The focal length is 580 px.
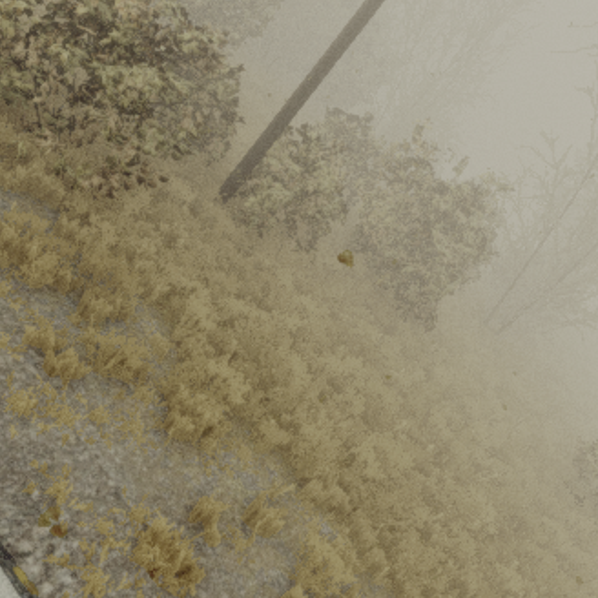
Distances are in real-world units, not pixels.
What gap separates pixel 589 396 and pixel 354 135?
500 inches

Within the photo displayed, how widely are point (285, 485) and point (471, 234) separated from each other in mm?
8667

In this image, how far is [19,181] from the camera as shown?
7.56m

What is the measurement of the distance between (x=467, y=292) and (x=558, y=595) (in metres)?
12.9

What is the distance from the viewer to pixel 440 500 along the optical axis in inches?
354

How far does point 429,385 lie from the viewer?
11728 millimetres

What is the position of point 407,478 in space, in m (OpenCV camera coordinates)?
(1.71, 2.83, 9.10)

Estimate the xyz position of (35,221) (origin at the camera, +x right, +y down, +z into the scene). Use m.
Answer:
(-2.95, -0.86, 6.54)

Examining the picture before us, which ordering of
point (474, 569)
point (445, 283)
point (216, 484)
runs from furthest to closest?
point (445, 283) > point (474, 569) > point (216, 484)

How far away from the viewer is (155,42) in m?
8.42

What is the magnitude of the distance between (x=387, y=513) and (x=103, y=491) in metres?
3.83

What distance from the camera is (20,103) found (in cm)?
870

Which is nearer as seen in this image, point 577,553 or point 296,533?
point 296,533

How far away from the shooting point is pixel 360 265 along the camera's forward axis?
13.5 meters

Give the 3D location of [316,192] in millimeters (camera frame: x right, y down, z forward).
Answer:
(344, -2079, 11497)

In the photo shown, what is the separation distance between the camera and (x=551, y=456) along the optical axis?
13.6 m

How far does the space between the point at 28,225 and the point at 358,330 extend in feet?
20.4

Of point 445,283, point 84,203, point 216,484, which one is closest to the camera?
point 216,484

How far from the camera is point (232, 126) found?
36.8ft

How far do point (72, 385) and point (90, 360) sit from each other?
48cm

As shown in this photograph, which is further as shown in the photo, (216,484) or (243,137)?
(243,137)

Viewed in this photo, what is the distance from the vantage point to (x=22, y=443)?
4.99 metres
